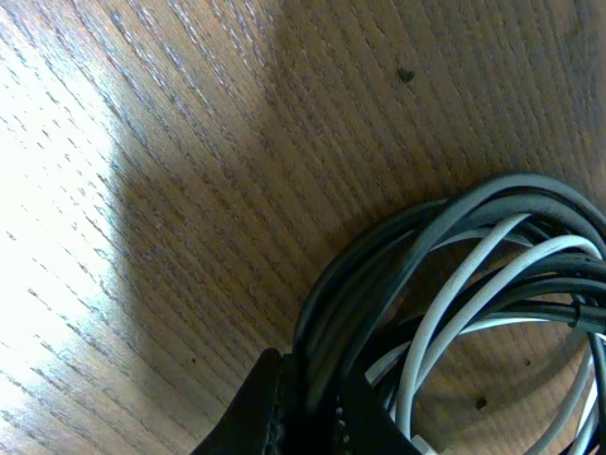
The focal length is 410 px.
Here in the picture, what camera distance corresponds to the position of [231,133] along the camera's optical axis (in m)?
0.084

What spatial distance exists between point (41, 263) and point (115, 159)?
0.027m

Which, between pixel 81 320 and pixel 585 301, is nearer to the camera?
pixel 81 320

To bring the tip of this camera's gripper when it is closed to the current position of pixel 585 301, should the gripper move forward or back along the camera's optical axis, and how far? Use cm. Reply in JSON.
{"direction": "forward", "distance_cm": 2.1}

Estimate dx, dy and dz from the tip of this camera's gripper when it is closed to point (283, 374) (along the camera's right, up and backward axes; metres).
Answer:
(-0.004, 0.004, 0.011)

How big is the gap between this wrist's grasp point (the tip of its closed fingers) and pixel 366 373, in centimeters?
1.7

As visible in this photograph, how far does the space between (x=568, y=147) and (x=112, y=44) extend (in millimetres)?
110

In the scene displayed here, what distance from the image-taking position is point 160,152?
0.267ft

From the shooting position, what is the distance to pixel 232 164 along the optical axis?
0.281 ft

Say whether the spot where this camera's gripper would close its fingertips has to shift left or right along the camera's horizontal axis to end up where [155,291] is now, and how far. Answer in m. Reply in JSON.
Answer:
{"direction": "left", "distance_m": 0.033}

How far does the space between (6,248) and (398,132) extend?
0.085m

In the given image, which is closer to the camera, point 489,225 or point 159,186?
point 159,186

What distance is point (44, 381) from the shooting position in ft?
0.302

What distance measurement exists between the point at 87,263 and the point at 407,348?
77 mm

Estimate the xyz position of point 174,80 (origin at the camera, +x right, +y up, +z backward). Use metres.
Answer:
(-0.024, 0.028, -0.077)

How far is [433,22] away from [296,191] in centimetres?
4.6

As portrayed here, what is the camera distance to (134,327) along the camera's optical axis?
0.093m

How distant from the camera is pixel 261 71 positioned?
8.1 cm

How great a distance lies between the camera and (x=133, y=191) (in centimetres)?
8.2

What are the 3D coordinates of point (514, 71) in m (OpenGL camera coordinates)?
(0.050, 0.037, -0.095)

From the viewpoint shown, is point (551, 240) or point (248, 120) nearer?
point (248, 120)

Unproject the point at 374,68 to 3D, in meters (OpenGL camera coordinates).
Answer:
(0.015, 0.033, -0.086)

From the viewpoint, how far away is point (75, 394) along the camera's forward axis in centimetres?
9.6

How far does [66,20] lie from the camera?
70mm

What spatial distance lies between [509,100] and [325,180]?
4.9cm
